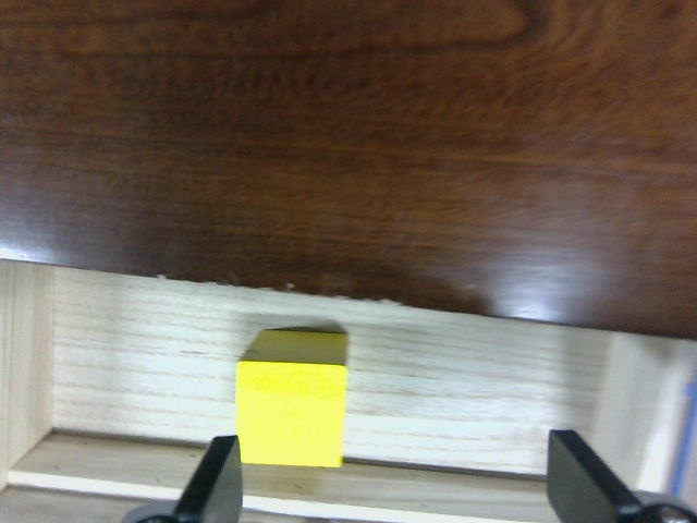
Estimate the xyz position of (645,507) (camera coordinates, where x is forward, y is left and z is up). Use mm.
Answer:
(106, -62, -52)

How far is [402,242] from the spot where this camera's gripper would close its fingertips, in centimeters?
8.8

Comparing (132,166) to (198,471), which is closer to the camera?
(198,471)

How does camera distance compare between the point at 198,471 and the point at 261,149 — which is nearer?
the point at 198,471

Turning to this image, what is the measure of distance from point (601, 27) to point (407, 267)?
0.128 m

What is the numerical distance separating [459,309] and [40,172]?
189 mm

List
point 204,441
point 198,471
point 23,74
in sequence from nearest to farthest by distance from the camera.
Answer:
point 198,471
point 23,74
point 204,441

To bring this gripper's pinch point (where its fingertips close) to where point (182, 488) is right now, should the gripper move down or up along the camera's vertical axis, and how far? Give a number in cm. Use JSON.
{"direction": "down", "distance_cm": 6.2}

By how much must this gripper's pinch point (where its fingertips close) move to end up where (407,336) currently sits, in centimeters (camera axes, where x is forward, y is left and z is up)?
(12.3, -1.9, 1.6)

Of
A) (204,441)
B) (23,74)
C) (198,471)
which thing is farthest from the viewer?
(204,441)

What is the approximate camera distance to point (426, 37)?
0.685 ft

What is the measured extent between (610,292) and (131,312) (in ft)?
0.809

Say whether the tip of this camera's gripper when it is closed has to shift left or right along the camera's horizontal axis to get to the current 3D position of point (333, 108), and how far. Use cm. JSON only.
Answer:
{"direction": "left", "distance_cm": 2.0}

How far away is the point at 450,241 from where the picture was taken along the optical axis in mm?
218

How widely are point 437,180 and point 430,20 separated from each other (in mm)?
66

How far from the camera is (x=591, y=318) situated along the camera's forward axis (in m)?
0.222

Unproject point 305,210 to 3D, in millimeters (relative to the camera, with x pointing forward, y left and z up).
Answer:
(216, 21, 21)

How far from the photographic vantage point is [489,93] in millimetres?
212

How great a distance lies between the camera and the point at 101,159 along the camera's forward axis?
8.40 inches

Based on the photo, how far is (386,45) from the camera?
20.9cm

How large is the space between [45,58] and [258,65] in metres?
0.089

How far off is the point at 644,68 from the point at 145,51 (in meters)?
0.208

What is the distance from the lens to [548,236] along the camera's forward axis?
21.8 cm

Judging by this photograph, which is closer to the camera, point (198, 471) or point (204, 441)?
point (198, 471)

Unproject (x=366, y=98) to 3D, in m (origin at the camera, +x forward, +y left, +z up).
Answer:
(0.211, -0.005, 0.068)

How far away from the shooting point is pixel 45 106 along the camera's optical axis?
211 mm

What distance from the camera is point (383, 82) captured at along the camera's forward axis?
211 mm
